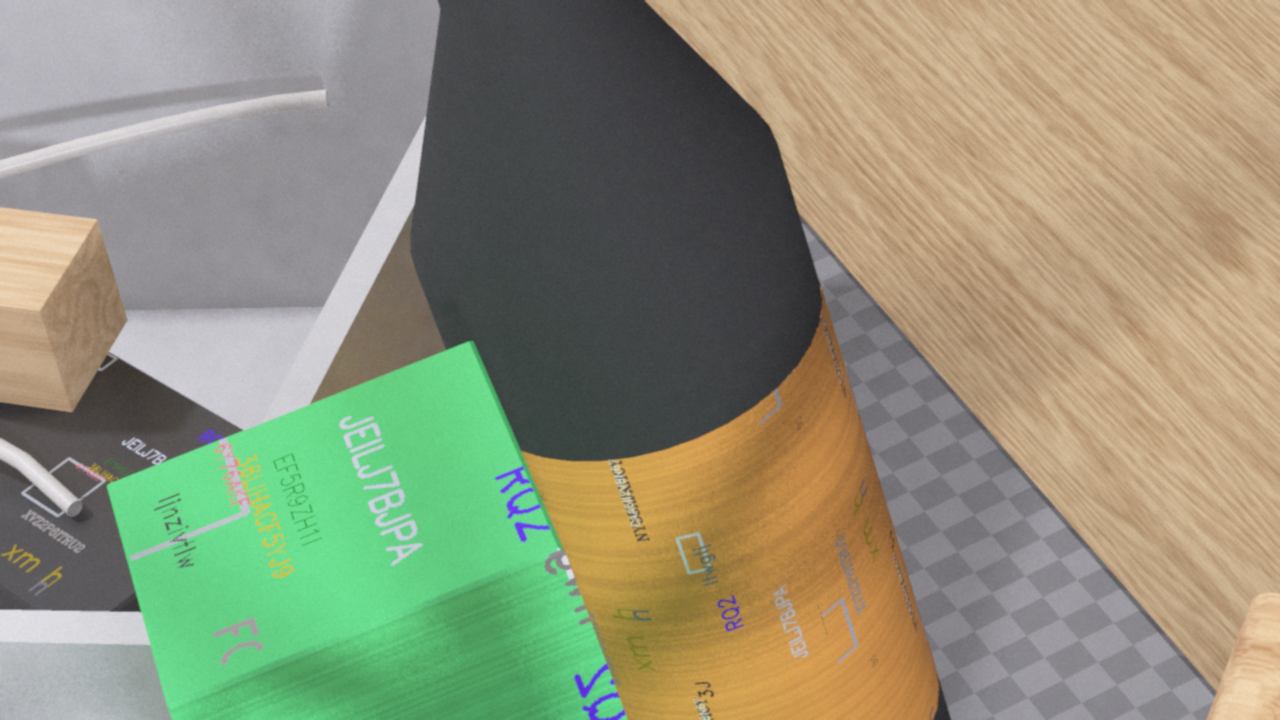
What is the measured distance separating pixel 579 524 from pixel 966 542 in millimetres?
191

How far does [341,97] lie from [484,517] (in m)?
0.377

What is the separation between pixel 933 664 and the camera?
2.716ft

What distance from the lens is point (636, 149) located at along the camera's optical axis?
71.3 centimetres

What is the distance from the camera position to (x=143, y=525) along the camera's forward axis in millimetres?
675

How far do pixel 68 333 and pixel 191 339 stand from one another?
0.149 metres

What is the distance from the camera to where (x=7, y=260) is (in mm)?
923

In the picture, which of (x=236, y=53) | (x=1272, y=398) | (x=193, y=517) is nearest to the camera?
(x=193, y=517)

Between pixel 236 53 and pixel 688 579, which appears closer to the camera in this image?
pixel 688 579

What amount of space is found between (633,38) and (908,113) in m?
1.425

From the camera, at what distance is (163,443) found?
91.0 centimetres

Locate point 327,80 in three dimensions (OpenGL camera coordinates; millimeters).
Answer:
(-83, 75, -1009)

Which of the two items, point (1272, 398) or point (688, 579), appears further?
point (1272, 398)

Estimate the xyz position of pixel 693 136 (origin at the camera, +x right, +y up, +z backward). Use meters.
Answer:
(0.010, 0.043, -0.721)

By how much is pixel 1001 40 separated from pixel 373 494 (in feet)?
5.024

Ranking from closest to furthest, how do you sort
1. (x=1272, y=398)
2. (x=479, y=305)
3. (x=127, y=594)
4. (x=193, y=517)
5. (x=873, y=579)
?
(x=193, y=517) < (x=479, y=305) < (x=873, y=579) < (x=127, y=594) < (x=1272, y=398)

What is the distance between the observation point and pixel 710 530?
753 mm

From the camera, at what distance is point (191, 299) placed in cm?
108.1

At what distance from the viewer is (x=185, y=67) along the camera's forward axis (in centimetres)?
102.1

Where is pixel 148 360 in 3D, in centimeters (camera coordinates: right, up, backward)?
(-13.9, 0.0, -106.9)

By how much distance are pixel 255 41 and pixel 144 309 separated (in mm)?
115

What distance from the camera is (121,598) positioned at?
2.848ft

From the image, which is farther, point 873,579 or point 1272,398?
point 1272,398
